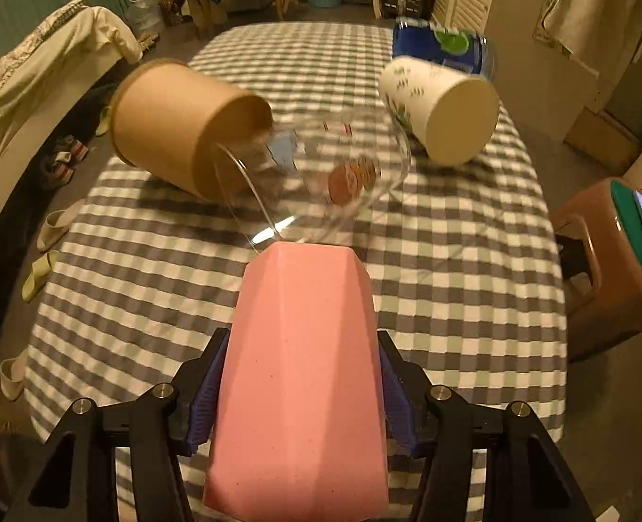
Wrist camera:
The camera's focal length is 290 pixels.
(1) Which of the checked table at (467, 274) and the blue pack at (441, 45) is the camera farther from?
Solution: The blue pack, it's more distant.
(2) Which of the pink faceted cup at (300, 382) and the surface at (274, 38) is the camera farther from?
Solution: The surface at (274, 38), it's more distant.
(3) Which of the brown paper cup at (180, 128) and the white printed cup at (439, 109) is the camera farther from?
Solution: The white printed cup, it's more distant.
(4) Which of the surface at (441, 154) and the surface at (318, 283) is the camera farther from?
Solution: The surface at (441, 154), it's more distant.
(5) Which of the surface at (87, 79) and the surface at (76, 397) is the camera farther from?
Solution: The surface at (87, 79), it's more distant.
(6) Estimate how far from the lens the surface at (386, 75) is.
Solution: It's 19.1 centimeters away.
